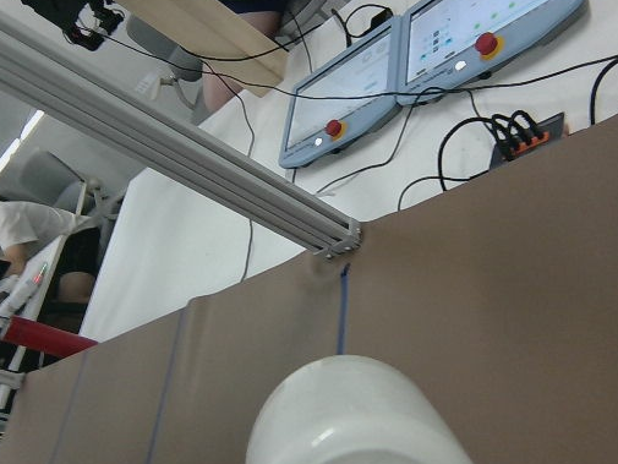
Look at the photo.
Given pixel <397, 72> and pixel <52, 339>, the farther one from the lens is pixel <52, 339>.
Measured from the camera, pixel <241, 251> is 113.2 centimeters away.
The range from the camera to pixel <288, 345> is 72.1 centimeters.
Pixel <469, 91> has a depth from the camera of 80.6 centimeters.
